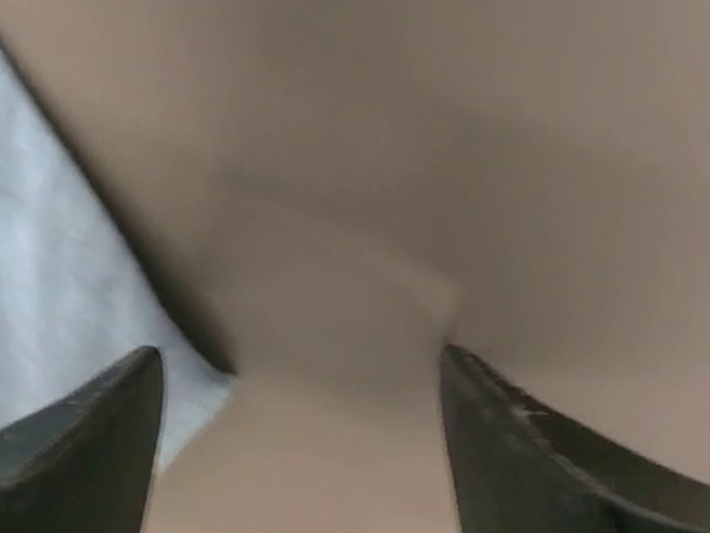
Question: Please tell me the depth of the surface at (517,344) as seen from the camera.
Answer: Roughly 14.7 cm.

Question: Please tell me the depth of the surface at (549,45) as seen from the camera.
Answer: Roughly 12.4 cm.

Question: Please tell me the depth of the surface at (381,331) as seen from the camera.
Answer: Roughly 15.3 cm.

